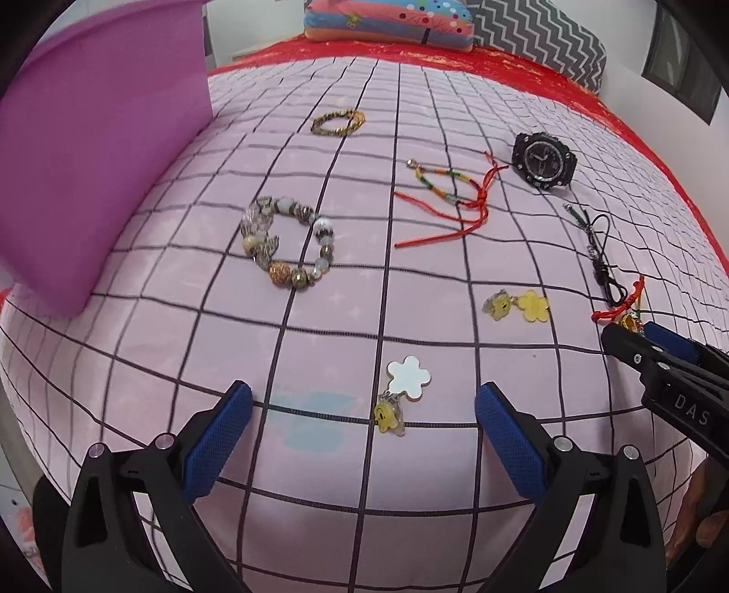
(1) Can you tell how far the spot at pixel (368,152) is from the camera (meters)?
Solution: roughly 0.207 m
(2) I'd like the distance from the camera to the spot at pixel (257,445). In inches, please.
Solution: roughly 4.0 in
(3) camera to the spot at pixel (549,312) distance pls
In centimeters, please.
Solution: roughly 13.5 cm
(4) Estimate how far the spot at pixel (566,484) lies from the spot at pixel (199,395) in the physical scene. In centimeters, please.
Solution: roughly 14.3 cm
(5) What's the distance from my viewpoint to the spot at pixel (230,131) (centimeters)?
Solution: roughly 22.9 cm
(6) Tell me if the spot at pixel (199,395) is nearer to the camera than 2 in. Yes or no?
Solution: no
